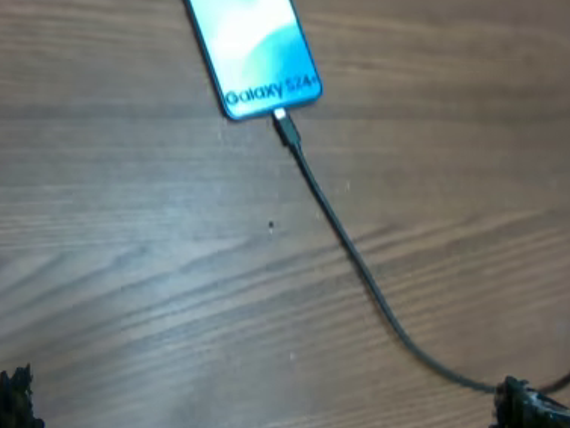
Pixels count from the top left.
camera range to the point at column 129, row 387 (cm) = 28
the point at column 132, row 328 ↔ the point at column 73, row 37 distance (cm) = 19
the point at column 2, row 176 camera depth (cm) = 28
lens-to-point at column 73, row 37 distance (cm) = 31
